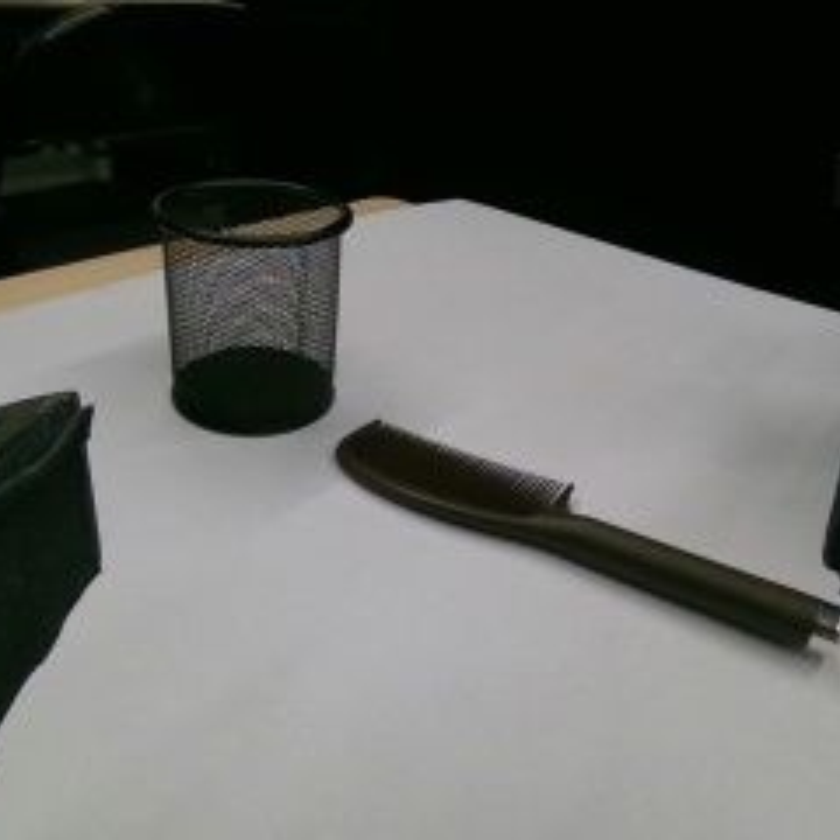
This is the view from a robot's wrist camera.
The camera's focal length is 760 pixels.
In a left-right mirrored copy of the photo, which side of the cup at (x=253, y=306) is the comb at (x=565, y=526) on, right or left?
left
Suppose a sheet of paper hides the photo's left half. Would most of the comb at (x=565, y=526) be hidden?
no
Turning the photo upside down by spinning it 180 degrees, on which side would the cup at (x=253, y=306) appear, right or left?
right
